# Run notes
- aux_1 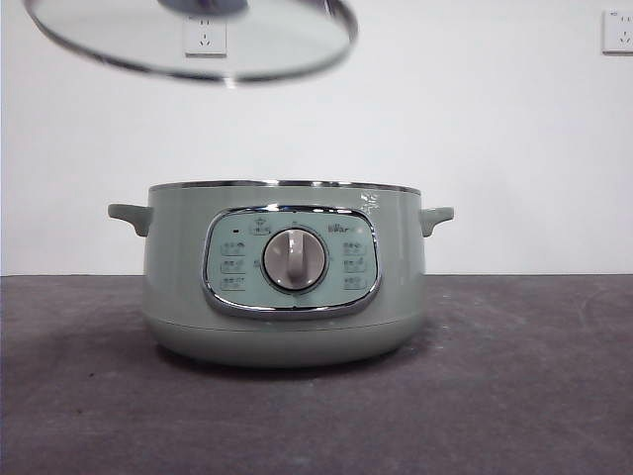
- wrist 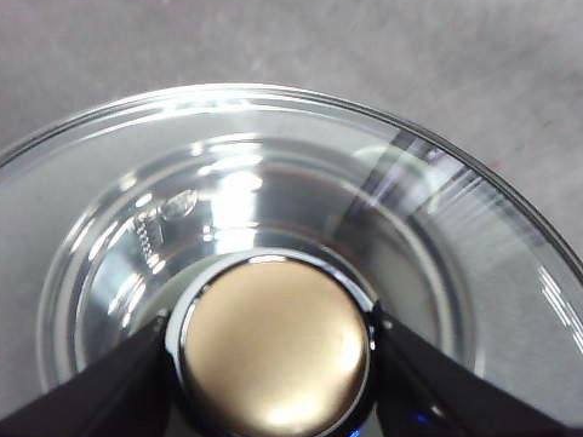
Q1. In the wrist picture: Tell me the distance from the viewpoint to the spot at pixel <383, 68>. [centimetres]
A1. 61.8 centimeters or so.

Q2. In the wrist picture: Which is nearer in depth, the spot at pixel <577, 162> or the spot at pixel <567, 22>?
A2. Going with the spot at pixel <577, 162>.

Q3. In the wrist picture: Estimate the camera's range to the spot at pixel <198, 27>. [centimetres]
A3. The depth is 62.2 centimeters.

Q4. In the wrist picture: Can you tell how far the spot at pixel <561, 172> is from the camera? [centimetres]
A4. The spot at pixel <561, 172> sits about 56.3 centimeters away.

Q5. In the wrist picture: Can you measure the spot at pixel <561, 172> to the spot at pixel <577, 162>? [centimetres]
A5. 2.4 centimeters

